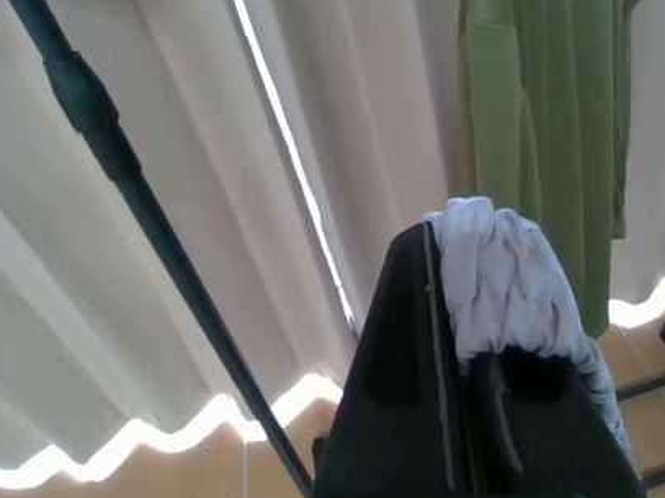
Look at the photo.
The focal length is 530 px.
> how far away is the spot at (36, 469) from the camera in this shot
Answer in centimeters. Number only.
105.8
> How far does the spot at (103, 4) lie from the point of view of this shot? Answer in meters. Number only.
0.563
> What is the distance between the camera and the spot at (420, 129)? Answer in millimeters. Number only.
664
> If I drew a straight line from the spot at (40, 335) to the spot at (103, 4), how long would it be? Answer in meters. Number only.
0.491
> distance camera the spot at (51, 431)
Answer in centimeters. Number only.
98.3
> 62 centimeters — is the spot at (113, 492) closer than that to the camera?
no
